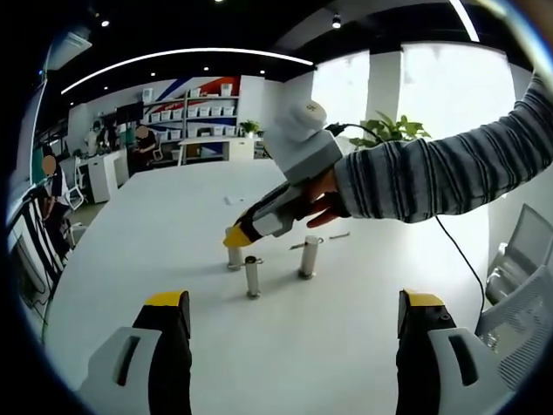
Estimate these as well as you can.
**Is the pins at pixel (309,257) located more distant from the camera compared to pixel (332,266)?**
no

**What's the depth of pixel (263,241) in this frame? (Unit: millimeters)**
340

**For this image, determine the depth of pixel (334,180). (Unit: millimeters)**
176

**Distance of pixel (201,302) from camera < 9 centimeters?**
no

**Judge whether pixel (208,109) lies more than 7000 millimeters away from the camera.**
no

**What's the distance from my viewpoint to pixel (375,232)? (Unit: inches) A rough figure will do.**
15

